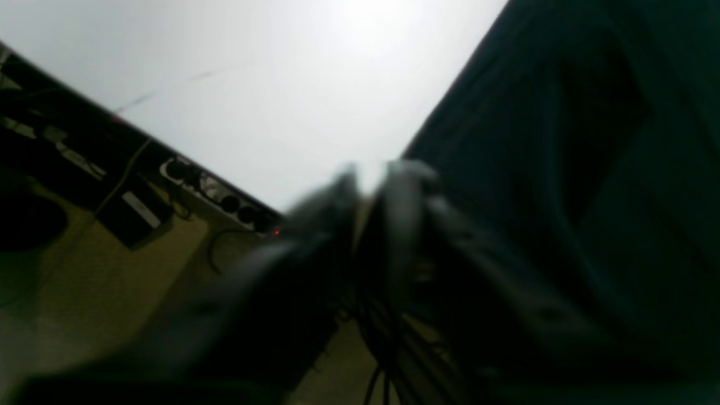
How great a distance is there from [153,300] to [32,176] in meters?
0.369

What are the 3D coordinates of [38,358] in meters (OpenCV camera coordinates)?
(-0.738, 0.360, 0.796)

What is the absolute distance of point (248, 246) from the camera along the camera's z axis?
2.937ft

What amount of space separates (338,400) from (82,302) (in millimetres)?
735

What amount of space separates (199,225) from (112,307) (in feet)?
0.905

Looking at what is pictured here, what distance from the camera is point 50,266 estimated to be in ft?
2.570

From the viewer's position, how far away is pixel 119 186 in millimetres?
768

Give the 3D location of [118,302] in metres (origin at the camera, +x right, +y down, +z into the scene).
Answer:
(-0.575, 0.239, 0.829)

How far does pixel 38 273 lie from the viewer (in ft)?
2.553

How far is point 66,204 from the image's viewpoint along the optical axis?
77.8cm

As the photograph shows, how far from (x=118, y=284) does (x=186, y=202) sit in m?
0.249

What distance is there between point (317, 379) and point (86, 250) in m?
0.693

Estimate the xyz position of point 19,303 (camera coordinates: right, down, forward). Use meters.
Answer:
(-0.759, 0.226, 0.775)

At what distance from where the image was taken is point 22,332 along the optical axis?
78.2 cm

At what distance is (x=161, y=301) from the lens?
853 mm

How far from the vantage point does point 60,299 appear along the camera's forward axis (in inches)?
31.30

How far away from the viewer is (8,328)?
0.774m

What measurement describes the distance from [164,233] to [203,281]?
0.149 meters
